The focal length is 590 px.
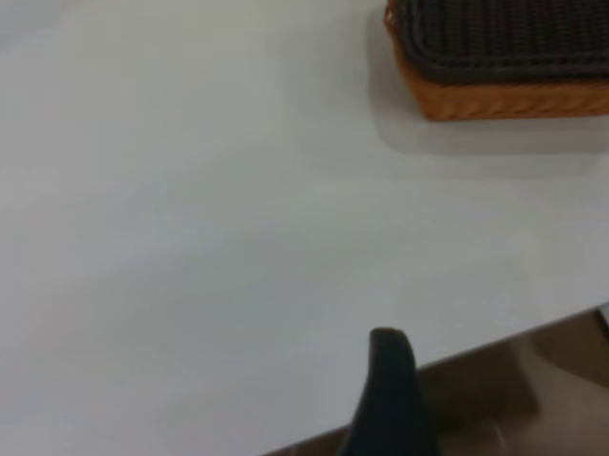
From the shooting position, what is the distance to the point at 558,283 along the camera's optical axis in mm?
536

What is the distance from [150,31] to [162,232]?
251 millimetres

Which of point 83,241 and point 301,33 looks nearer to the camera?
point 83,241

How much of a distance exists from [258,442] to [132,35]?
45.7cm

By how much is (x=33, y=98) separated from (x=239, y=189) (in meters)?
0.24

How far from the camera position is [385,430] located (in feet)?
0.28

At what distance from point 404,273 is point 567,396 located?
0.98 m

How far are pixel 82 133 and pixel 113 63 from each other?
3.65 inches

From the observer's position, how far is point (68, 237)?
21.97 inches

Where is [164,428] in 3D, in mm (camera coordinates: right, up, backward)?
(-114, -164, -483)

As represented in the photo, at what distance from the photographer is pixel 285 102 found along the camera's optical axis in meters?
0.62

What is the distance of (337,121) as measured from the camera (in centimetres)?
61.4

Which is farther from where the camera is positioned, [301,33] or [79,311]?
[301,33]

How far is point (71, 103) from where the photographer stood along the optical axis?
2.047 ft

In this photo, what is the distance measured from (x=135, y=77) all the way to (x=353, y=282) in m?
0.33

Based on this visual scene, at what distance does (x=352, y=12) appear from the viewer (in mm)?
679

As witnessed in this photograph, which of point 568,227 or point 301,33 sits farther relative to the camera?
point 301,33

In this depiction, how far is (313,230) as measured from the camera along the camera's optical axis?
560 mm

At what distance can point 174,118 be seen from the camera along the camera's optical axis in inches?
24.25

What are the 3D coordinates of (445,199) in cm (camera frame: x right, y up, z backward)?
(13.7, 2.8, -57.4)

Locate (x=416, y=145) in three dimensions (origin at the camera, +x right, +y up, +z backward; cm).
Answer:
(11.4, 8.5, -60.1)
